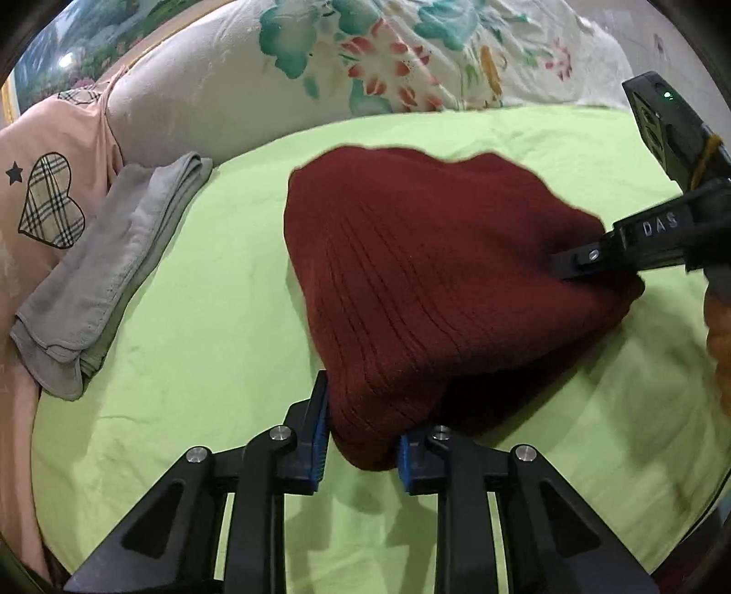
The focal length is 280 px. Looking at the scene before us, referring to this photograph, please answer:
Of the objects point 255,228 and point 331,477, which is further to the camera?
point 255,228

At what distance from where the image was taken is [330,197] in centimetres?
17.6

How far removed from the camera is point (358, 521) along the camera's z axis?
0.359 feet

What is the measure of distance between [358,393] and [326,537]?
0.283 ft

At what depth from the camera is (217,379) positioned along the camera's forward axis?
0.611 ft

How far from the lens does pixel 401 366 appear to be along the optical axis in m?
0.090

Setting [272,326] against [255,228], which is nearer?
[272,326]

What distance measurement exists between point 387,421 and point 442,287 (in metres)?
0.053

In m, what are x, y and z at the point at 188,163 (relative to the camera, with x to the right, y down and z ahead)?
(-0.324, -0.273, 0.413)

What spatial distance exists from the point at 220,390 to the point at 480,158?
0.316 metres

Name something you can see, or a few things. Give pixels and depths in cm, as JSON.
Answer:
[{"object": "green bed sheet", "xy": [206, 347], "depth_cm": 21.1}, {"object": "dark red sweater", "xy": [425, 273], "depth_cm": 10.8}]

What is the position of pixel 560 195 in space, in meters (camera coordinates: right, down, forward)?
(0.239, -0.134, 0.257)

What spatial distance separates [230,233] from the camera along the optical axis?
0.329 m

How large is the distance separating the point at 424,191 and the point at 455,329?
3.65 inches

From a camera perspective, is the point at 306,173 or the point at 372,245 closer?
the point at 372,245

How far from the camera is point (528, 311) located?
10.1 centimetres

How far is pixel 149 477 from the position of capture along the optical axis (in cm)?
13.5

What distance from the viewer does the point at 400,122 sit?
0.433 m
